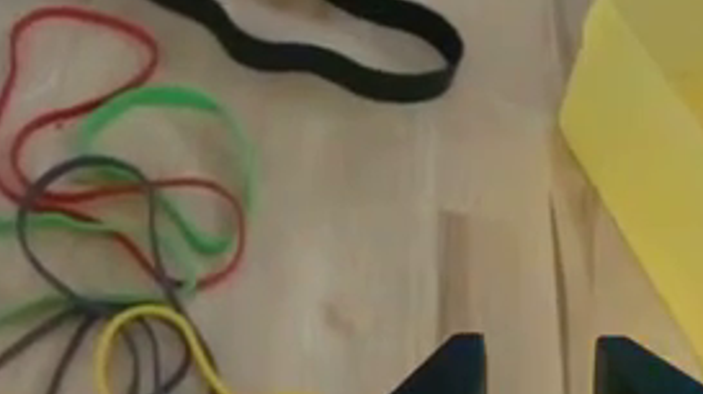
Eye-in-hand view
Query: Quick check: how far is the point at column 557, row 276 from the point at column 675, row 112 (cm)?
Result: 7.2 cm.
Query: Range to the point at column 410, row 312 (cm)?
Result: 27.4 cm.
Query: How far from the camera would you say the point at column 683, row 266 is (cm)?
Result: 27.7 cm.
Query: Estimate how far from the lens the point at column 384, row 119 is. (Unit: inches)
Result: 12.5 in.
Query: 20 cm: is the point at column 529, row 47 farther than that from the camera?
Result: Yep.
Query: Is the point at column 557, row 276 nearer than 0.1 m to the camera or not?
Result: Nope.
